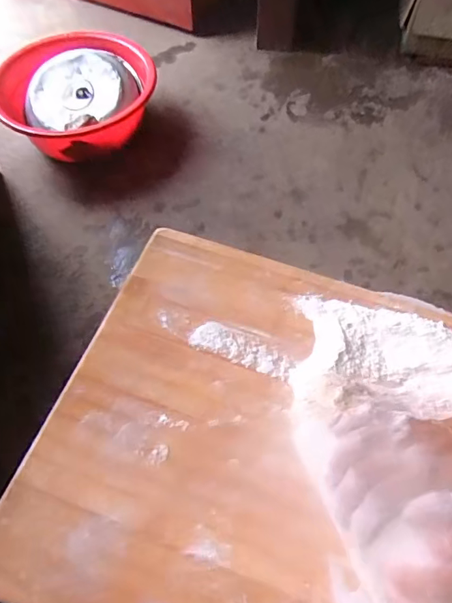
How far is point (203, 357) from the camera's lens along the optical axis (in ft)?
1.64

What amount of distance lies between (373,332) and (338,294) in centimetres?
6.1

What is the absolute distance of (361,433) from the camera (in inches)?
14.78

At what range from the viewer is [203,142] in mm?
1549

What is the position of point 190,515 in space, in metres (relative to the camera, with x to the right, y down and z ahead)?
(-0.033, 0.194, 0.424)

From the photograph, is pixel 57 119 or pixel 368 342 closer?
pixel 368 342

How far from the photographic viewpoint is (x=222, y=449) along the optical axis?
0.46 m

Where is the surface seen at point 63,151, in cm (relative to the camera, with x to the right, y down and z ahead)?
(-47.1, -43.6, 131.4)

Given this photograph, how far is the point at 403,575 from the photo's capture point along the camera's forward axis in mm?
325

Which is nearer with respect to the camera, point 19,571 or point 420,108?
point 19,571

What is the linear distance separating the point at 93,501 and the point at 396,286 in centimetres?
98.8

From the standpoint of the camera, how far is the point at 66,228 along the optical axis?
127.9 cm

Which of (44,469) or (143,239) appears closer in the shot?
(44,469)

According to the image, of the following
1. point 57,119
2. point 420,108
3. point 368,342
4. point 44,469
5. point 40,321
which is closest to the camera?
point 44,469

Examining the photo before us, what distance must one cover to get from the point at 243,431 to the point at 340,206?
39.48 inches

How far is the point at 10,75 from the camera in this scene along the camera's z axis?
4.553 ft

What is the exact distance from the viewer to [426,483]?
33.6 centimetres

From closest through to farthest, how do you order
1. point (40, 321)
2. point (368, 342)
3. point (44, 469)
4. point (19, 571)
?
point (19, 571)
point (44, 469)
point (368, 342)
point (40, 321)

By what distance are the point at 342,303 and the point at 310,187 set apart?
922 millimetres

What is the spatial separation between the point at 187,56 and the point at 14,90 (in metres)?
0.67

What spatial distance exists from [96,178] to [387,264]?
35.87 inches

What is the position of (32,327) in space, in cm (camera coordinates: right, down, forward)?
(-49.5, 6.6, 117.5)

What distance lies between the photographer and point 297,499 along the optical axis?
43.4 cm
